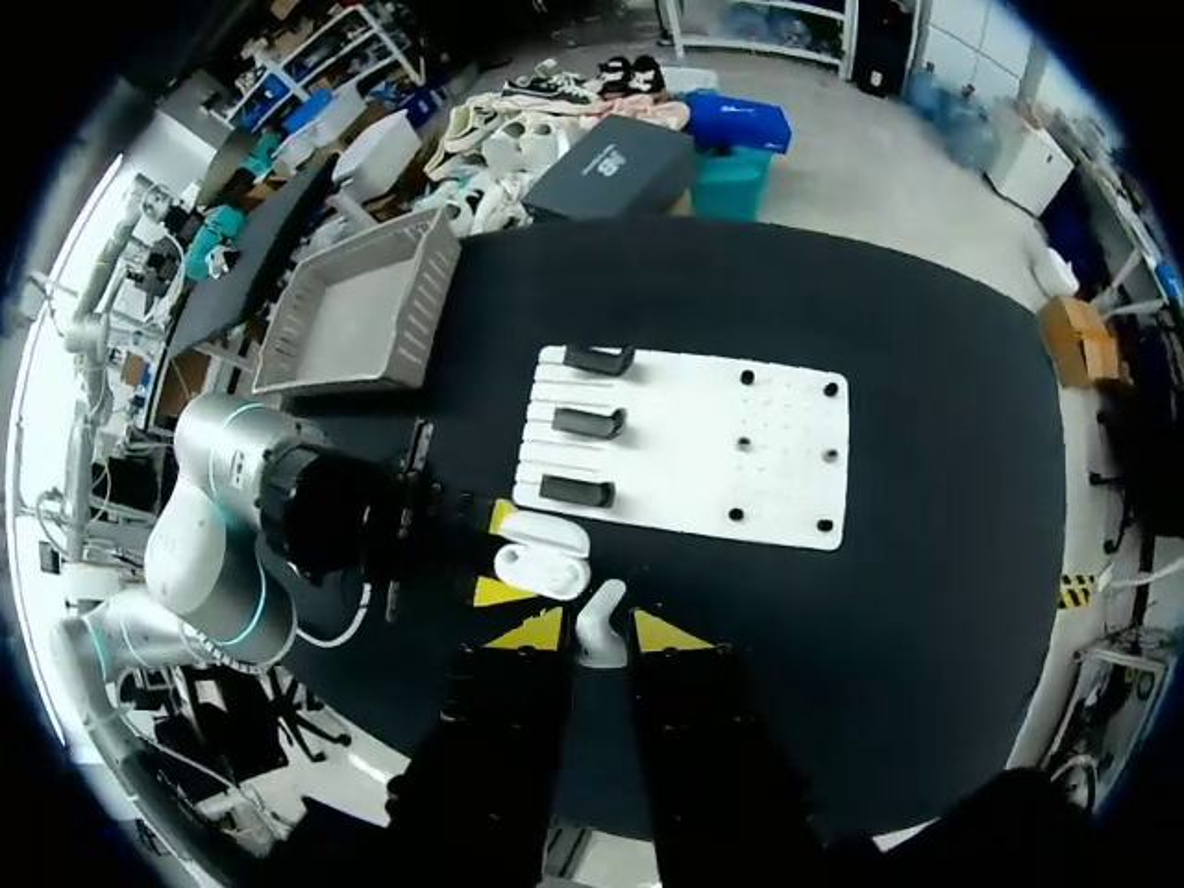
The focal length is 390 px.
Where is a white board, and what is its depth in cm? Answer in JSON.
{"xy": [713, 444], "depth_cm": 32.5}
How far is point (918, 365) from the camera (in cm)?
29.3
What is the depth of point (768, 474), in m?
0.31
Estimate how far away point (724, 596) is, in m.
0.31
